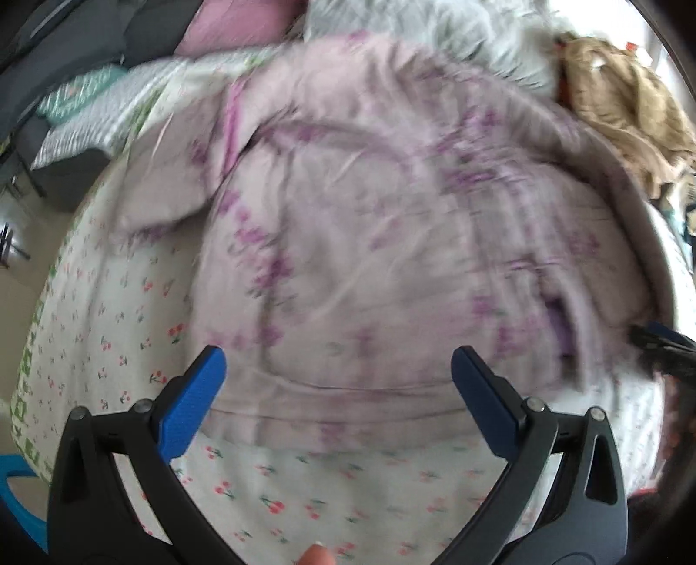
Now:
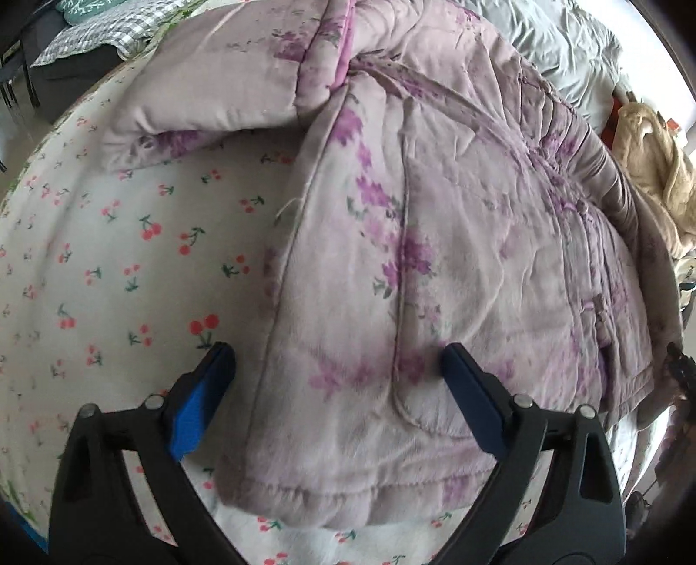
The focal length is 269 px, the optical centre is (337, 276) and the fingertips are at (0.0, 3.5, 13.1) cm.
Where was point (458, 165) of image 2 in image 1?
[332, 189]
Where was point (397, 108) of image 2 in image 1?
[280, 163]
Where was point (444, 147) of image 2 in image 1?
[320, 179]
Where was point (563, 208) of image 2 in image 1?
[470, 182]
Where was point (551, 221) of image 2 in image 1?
[445, 201]
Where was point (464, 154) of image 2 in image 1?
[341, 177]
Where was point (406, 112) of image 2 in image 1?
[289, 163]
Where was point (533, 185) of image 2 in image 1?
[427, 174]
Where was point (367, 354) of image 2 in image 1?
[242, 329]
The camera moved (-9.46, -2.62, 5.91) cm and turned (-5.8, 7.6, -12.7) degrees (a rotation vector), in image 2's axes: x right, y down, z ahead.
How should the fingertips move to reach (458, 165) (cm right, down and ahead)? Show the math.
Same point in image 1: (332, 189)
Lens distortion: too large to triangulate
Depth ~ 14.0 cm
Right of the camera ~ 7.2 cm
Down from the camera ~ -6.6 cm
From the fingertips = (right, down, depth) - fingertips = (7.2, -6.6, 14.0) - (0.0, 3.5, 13.1) = (7.2, -10.1, 0.9) cm
Would the fingertips close on that exact spot? no
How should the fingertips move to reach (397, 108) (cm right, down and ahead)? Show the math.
Same point in image 1: (280, 163)
Lens distortion: too large to triangulate
Depth ~ 14.3 cm
Right of the camera ~ 3.8 cm
Down from the camera ~ -10.7 cm
From the fingertips = (right, down, depth) - fingertips = (3.8, -10.7, 14.3) - (0.0, 3.5, 13.1) = (3.8, -14.2, 1.2) cm
Would the fingertips close on that exact spot? no
